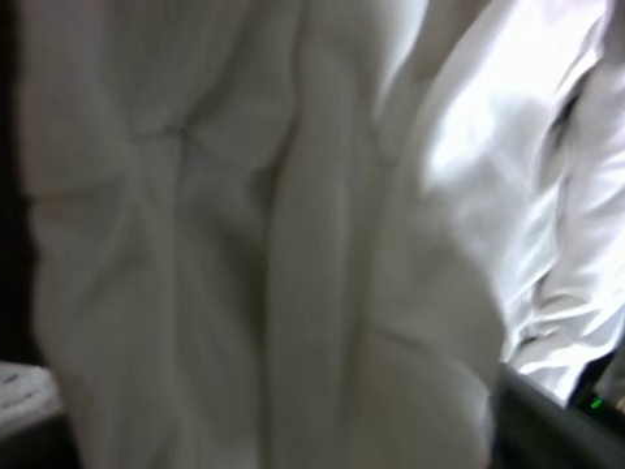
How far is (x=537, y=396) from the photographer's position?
7.2 centimetres

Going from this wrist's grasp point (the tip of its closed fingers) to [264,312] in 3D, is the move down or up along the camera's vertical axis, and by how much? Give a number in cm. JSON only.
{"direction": "up", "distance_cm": 2.1}

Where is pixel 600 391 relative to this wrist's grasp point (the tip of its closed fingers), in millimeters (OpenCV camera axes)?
(311, 138, 346)

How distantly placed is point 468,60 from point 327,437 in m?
0.075

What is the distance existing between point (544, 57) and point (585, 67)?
0.124ft

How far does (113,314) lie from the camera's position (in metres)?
0.064

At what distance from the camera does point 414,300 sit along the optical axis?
7.0cm

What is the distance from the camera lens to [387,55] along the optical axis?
7.1 cm

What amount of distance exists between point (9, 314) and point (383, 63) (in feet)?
0.236

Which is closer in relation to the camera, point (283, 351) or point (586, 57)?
point (283, 351)

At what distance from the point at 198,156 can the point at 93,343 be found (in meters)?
0.032

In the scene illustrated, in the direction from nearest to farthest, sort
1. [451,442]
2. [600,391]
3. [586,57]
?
1. [451,442]
2. [586,57]
3. [600,391]

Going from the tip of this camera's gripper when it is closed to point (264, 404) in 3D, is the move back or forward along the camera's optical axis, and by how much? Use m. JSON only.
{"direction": "back", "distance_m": 0.027}

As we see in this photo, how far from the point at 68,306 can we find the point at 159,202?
20 millimetres

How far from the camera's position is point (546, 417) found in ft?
0.214

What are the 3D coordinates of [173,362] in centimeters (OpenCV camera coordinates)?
(-2.1, 1.9, 6.5)

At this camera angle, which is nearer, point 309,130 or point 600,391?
point 309,130

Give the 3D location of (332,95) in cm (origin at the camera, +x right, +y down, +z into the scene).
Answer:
(0.3, -2.3, 7.1)

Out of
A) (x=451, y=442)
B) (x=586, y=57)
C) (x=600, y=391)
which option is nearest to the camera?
(x=451, y=442)

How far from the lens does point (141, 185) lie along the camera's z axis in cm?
6.6

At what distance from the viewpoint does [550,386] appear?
19.8 centimetres

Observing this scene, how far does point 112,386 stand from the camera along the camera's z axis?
0.063 meters

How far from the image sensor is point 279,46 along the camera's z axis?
68mm

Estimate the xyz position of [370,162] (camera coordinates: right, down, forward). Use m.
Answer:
(0.010, -0.013, 0.073)

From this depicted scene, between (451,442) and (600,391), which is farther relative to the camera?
(600,391)

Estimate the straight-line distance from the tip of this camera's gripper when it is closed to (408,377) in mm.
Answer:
35

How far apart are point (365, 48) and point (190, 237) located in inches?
1.67
